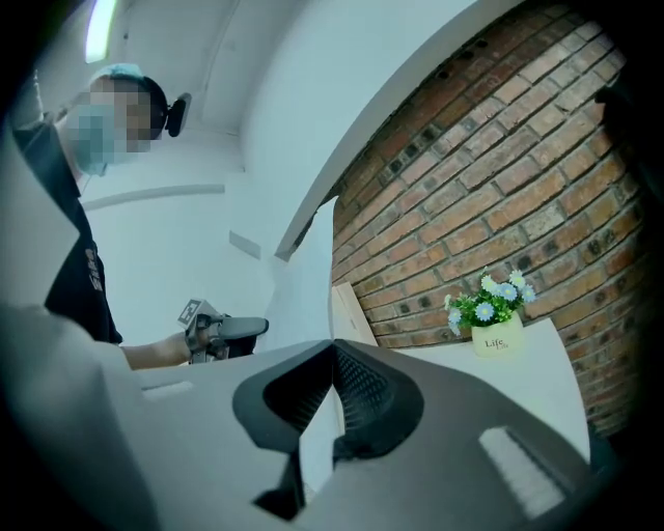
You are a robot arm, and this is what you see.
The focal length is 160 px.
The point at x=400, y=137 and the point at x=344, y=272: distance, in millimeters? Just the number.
541

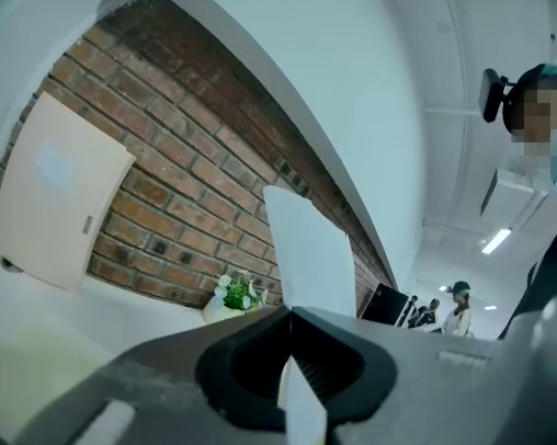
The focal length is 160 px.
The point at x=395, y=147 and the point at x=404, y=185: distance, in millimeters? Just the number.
425

